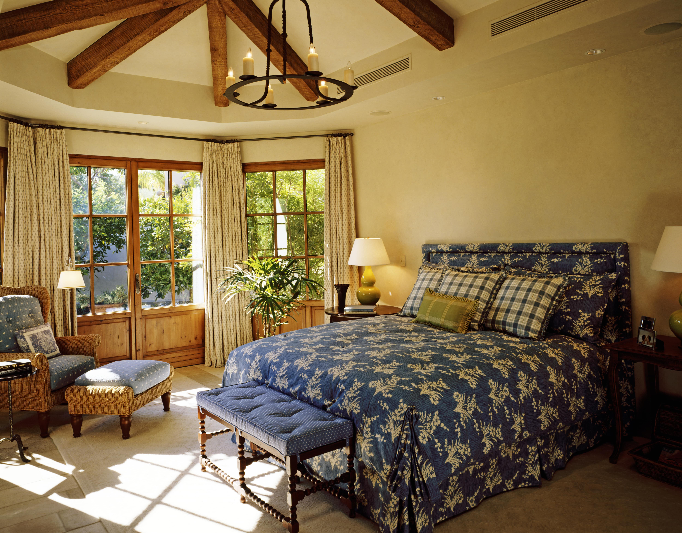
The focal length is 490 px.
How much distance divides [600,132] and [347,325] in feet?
7.64

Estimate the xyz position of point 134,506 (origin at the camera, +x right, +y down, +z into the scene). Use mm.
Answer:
(-1119, 1300, 2666)

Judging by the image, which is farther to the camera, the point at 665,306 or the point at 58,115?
the point at 58,115

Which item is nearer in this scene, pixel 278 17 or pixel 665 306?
pixel 665 306

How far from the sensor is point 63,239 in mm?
4914

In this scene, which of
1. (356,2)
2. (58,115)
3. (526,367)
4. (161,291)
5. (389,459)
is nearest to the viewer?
(389,459)

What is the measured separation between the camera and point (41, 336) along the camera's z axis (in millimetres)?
4027

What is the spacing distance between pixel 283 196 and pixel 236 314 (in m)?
1.50

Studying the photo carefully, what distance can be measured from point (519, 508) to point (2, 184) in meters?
4.98

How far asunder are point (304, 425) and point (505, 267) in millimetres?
2312

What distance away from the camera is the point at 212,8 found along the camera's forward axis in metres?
3.84

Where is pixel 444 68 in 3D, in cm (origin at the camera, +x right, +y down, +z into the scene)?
(79, -151, 374)

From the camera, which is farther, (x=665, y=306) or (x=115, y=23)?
(x=115, y=23)

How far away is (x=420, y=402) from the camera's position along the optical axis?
7.39 feet

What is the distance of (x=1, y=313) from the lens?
3898mm

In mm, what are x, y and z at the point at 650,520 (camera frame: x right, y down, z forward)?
(1516, 1244, 2404)

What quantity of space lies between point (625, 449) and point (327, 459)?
6.47 ft

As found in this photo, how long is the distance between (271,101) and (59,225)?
2.96m

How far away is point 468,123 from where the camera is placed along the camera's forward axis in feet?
14.5

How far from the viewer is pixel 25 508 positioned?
2631 mm

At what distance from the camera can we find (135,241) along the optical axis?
17.7 feet

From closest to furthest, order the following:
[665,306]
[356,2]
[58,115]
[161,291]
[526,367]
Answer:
[526,367] < [665,306] < [356,2] < [58,115] < [161,291]

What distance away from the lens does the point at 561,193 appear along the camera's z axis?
3.76 metres
